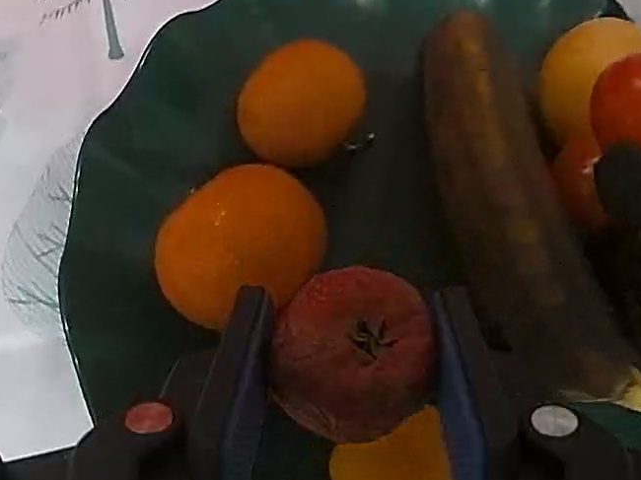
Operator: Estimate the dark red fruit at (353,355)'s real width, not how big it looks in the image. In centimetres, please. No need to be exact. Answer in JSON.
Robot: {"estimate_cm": 3}
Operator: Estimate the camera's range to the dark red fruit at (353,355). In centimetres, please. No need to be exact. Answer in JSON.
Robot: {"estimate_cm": 10}
